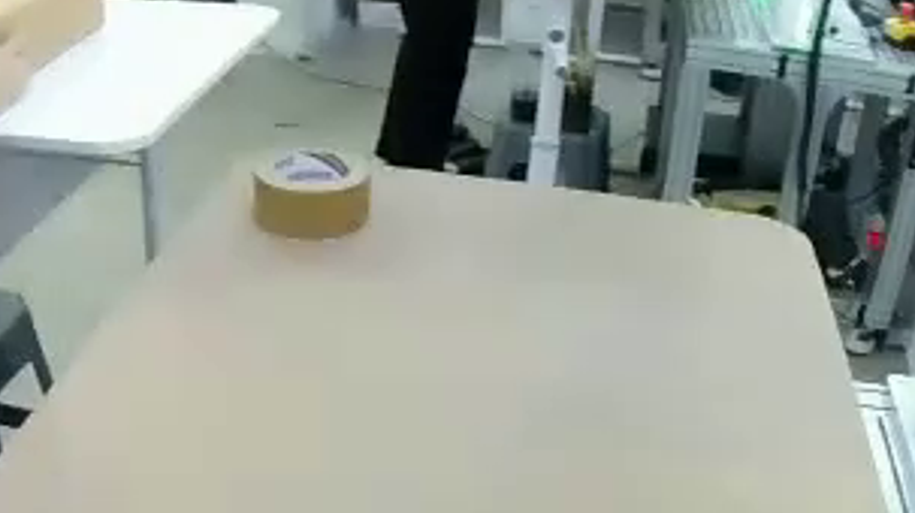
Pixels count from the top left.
<question>Gust hitting the box located at (40, 1) on its outward-facing side: would it move right or left in the photo?</question>
<answer>Right.</answer>
<question>Would you need to subtract from the tape's x-coordinate to reach the centre's x?</question>
<answer>No.</answer>
